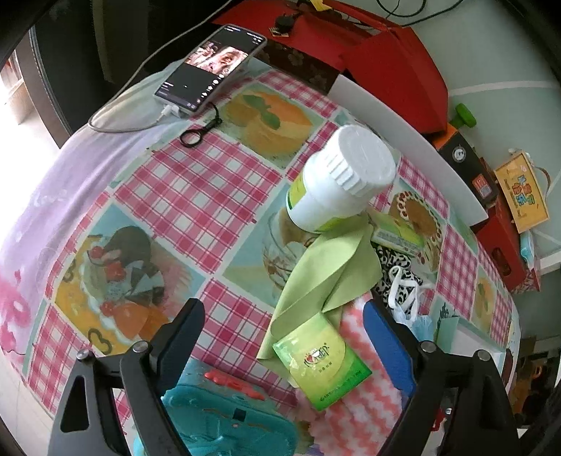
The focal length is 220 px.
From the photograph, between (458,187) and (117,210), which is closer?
(117,210)

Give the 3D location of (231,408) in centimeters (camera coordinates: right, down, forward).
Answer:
(-2.5, 8.8, 8.0)

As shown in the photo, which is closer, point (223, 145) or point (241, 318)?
point (241, 318)

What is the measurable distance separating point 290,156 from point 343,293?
15.9cm

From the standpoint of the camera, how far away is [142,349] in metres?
0.062

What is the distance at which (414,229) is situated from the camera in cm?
26.6

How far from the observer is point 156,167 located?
19.1 cm

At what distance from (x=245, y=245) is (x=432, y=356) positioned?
6.59 inches

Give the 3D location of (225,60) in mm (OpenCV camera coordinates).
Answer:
(-73, -225, 227)

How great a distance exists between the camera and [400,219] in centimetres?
26.3

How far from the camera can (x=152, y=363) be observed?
58mm

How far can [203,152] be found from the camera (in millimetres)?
216

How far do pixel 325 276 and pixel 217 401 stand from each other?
0.396 feet

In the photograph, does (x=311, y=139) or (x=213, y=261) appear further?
(x=311, y=139)

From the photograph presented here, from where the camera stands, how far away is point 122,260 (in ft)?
0.503

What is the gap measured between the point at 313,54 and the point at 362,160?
33.3cm

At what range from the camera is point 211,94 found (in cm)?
22.8

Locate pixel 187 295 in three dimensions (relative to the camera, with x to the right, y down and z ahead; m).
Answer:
(-0.077, 0.055, 0.166)

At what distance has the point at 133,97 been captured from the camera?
0.210 meters

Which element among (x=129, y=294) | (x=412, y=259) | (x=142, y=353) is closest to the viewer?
(x=142, y=353)

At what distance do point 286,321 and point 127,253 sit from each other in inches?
5.78

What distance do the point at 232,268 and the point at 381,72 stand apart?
1.227 ft

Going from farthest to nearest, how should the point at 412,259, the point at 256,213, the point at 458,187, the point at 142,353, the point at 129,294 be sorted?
the point at 458,187 → the point at 412,259 → the point at 256,213 → the point at 129,294 → the point at 142,353
